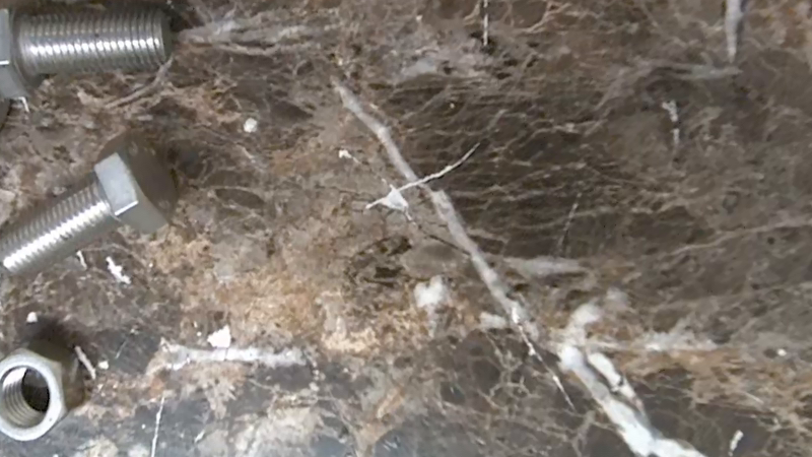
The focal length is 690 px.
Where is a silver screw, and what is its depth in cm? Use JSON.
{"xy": [131, 187], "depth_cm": 17.9}
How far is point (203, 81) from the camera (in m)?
0.20
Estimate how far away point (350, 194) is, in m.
0.20
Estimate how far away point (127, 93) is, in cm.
20.6
